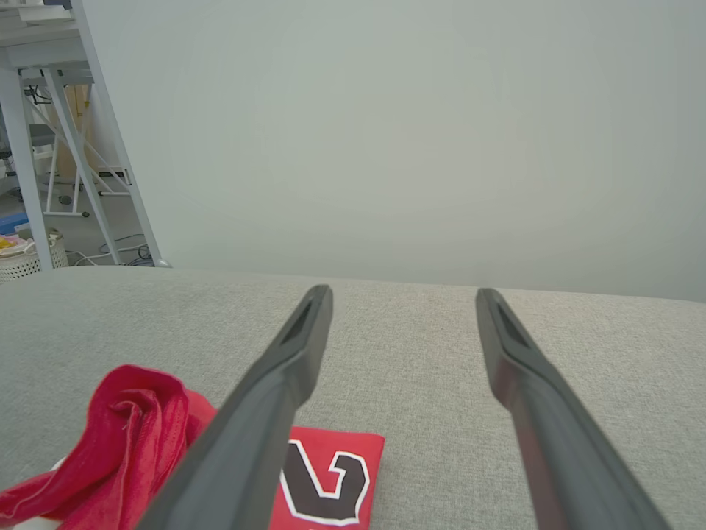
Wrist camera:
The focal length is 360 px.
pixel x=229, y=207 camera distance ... 77.8 cm
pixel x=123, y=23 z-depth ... 66.4 cm
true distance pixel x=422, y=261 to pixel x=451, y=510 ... 52.2 cm
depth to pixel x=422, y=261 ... 69.9 cm
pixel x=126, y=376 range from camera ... 23.3 cm
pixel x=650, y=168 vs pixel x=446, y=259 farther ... pixel x=446, y=259
